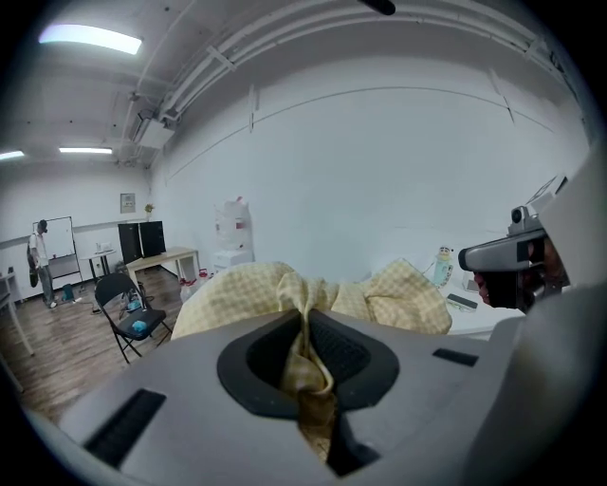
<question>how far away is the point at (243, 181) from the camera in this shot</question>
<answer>Approx. 135cm</answer>
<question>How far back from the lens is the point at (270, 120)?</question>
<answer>Approx. 113cm</answer>
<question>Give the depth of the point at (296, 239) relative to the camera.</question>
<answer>Approx. 121cm</answer>
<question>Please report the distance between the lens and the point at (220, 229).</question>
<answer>Approx. 120cm</answer>
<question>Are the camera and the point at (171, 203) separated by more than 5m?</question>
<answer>No</answer>
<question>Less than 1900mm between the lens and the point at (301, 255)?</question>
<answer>Yes</answer>
